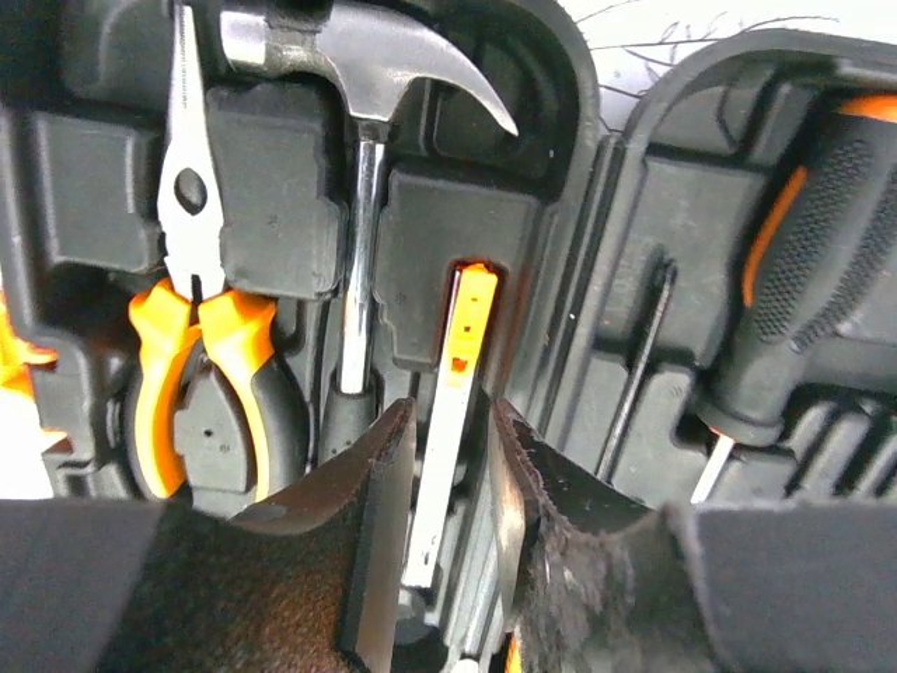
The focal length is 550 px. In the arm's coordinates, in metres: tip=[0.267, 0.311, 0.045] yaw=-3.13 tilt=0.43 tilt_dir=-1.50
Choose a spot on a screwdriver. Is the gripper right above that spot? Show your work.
Screwdriver: pixel (820, 251)
Going straight down, the gripper lands at: (452, 381)
Offset right in the picture: about 0.093 m
Offset up in the picture: about 0.043 m
Picture right, in the arm's axes = (cos(yaw), sin(yaw)) = (cos(-3.13), sin(-3.13)) = (-1.000, -0.012)
Picture up, in the arm's axes = (-sin(yaw), cos(yaw)) = (0.012, -1.000)
Move = offset right * picture right + offset up * picture up = 0.093 * (-1.000, -0.012) + 0.043 * (0.012, -1.000) = (-0.092, -0.044) m
Goal = tip + move = (0.267, 0.311) + (-0.092, -0.044) = (0.175, 0.267) m
Length of the move = sqrt((-0.092)^2 + (-0.044)^2) = 0.102 m
Lined up (within 0.02 m)? 0.102 >= 0.02, so no
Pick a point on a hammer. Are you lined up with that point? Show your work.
Hammer: pixel (372, 49)
Going straight down, the gripper lands at: (452, 381)
Offset right in the picture: about -0.018 m
Offset up in the picture: about 0.088 m
Picture right, in the arm's axes = (cos(yaw), sin(yaw)) = (cos(-3.13), sin(-3.13)) = (-1.000, -0.012)
Picture up, in the arm's axes = (-sin(yaw), cos(yaw)) = (0.012, -1.000)
Move = offset right * picture right + offset up * picture up = -0.018 * (-1.000, -0.012) + 0.088 * (0.012, -1.000) = (0.019, -0.088) m
Goal = tip + move = (0.267, 0.311) + (0.019, -0.088) = (0.286, 0.223) m
Length of the move = sqrt(0.019^2 + (-0.088)^2) = 0.090 m
Lined up (within 0.02 m)? 0.090 >= 0.02, so no
